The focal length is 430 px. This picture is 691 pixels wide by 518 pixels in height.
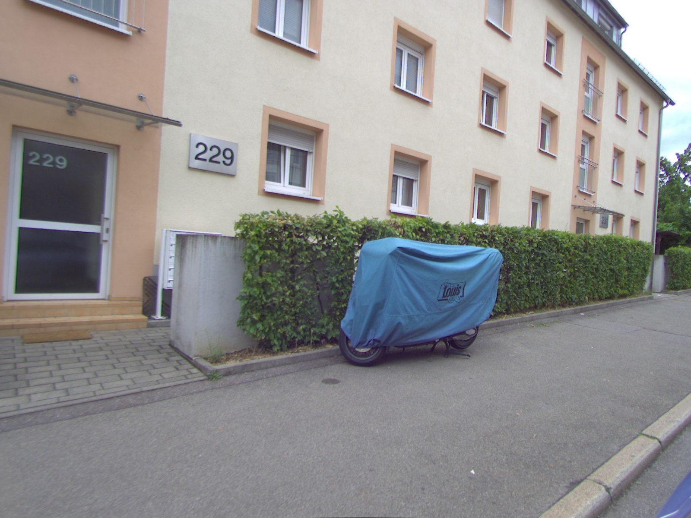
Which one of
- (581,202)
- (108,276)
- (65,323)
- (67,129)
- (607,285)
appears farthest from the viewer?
(581,202)

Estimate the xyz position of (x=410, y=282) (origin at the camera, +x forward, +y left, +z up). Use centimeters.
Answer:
(451, -69, -24)

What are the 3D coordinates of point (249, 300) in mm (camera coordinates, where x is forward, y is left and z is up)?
(4457, 978, -411)

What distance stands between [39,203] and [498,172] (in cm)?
1026

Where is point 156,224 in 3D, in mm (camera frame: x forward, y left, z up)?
(6407, 2759, 488)

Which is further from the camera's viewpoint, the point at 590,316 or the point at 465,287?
the point at 590,316

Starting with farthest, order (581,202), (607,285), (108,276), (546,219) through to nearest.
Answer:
(581,202), (546,219), (607,285), (108,276)

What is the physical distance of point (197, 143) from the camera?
261 inches

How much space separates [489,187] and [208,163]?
321 inches

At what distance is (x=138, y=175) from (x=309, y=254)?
304 centimetres

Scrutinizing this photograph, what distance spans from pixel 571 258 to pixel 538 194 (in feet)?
17.1

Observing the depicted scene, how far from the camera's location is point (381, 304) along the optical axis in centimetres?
449

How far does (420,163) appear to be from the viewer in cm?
1008

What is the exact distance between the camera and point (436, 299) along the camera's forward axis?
15.3 ft

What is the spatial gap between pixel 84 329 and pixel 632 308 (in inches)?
418

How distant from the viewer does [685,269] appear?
46.0ft

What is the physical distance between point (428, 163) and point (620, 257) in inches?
210

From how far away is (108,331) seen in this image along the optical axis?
18.0 feet

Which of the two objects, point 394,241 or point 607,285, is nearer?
point 394,241

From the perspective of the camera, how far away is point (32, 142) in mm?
5590

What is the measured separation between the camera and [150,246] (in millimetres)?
6364

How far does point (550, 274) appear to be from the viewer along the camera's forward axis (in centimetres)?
826

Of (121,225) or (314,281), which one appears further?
(121,225)
